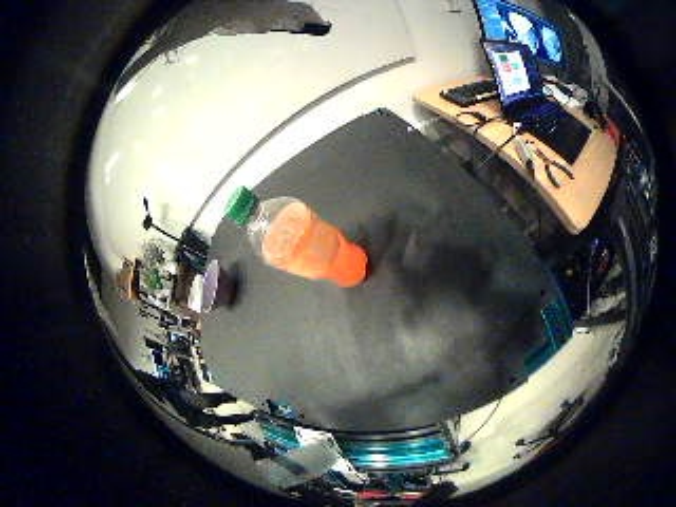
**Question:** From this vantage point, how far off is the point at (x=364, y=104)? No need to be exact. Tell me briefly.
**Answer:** In camera coordinates, the point at (x=364, y=104) has a depth of 67 cm.

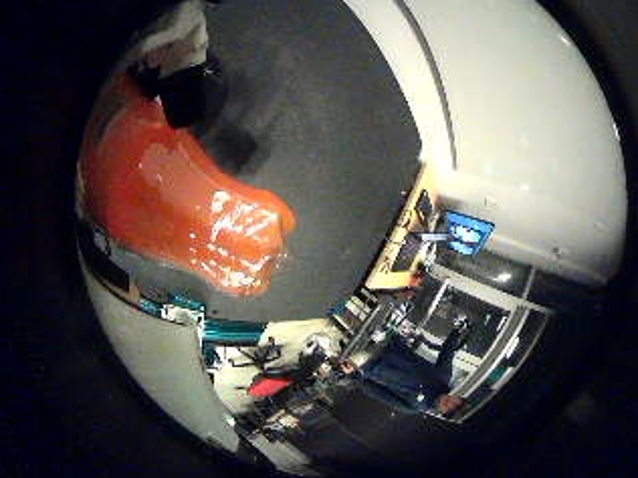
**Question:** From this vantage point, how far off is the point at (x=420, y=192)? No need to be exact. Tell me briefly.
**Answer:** In camera coordinates, the point at (x=420, y=192) has a depth of 72 cm.

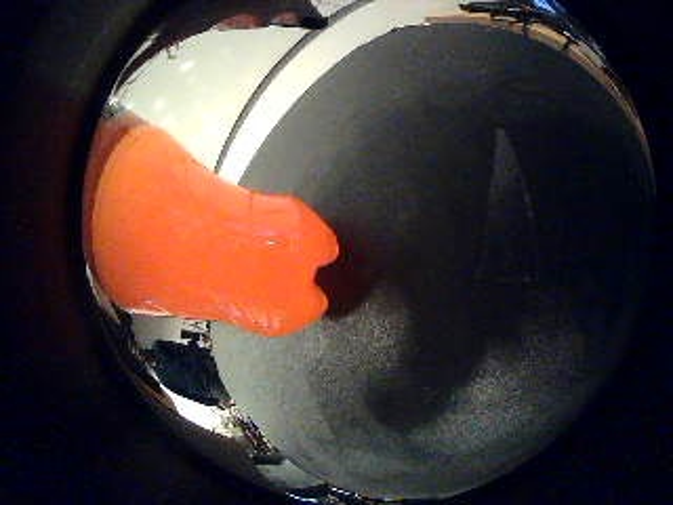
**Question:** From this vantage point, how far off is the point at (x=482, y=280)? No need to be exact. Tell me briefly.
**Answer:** In camera coordinates, the point at (x=482, y=280) has a depth of 4 cm.

